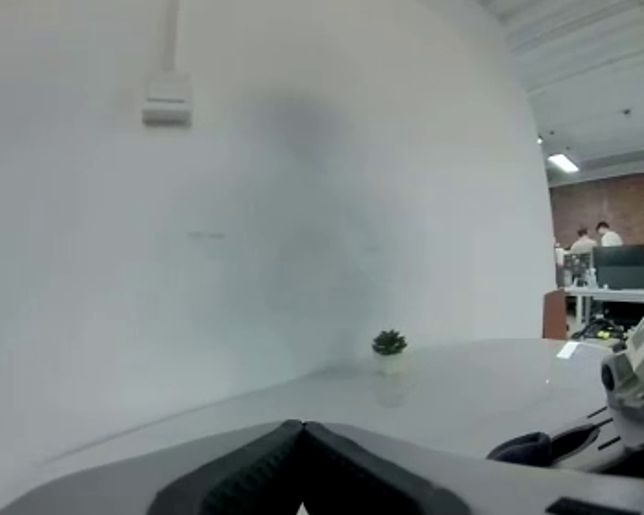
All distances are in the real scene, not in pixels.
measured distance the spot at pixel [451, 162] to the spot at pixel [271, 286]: 75.0cm
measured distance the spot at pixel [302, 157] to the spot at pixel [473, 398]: 57.6cm
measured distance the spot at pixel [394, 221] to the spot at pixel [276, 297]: 37.7cm
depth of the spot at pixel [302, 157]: 59.7cm
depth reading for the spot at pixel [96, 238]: 38.1cm
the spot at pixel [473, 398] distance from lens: 40.4cm
